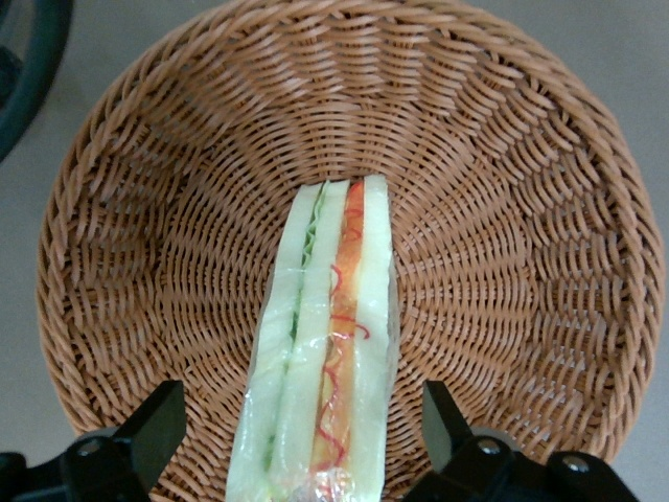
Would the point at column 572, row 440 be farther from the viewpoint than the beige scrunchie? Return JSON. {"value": null}
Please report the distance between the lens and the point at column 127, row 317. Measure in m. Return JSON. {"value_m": 0.223}
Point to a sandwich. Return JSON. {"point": [329, 345]}
